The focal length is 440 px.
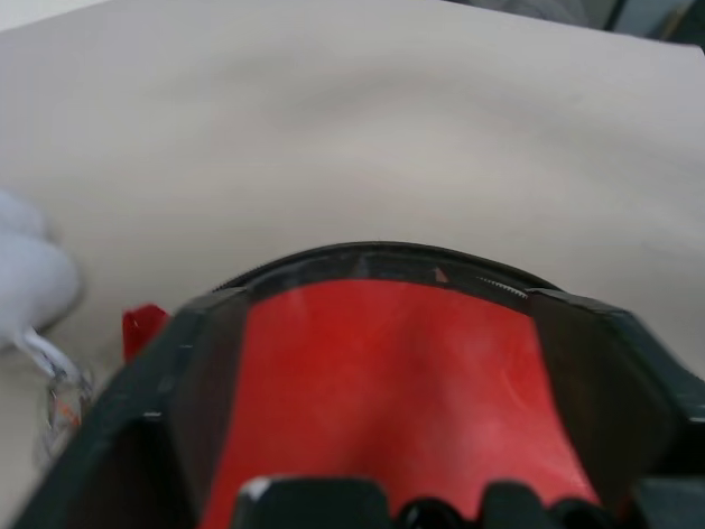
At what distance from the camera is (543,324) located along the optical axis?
99 millimetres

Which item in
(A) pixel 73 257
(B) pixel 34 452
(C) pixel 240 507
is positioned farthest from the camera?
(A) pixel 73 257

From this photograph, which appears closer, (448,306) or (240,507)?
(240,507)

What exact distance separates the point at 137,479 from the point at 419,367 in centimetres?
10.6

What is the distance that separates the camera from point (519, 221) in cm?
22.5

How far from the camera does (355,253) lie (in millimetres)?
178

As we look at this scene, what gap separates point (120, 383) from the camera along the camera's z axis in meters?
0.064

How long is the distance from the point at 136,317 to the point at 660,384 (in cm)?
14.7

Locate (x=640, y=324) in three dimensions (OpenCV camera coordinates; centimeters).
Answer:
(4.9, 1.0, 7.4)

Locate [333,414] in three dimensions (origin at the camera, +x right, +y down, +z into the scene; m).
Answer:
(-0.006, 0.048, 0.142)

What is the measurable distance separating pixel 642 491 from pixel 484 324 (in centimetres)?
10.4

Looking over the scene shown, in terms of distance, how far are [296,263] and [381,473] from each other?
8.4 cm

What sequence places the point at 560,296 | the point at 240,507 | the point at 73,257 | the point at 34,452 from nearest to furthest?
the point at 240,507 → the point at 560,296 → the point at 34,452 → the point at 73,257

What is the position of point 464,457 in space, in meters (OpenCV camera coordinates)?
(0.033, 0.058, 0.131)

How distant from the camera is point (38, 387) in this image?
14.5 cm

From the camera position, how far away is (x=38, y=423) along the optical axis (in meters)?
0.137

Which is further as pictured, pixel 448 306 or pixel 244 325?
pixel 448 306

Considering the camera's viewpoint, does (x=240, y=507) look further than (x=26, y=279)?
No

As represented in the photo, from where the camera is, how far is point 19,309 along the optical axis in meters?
0.149

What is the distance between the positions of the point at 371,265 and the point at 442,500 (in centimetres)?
11.5

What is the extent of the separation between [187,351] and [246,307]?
3.7 centimetres

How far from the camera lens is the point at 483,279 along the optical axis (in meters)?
0.166

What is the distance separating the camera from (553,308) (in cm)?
9.4
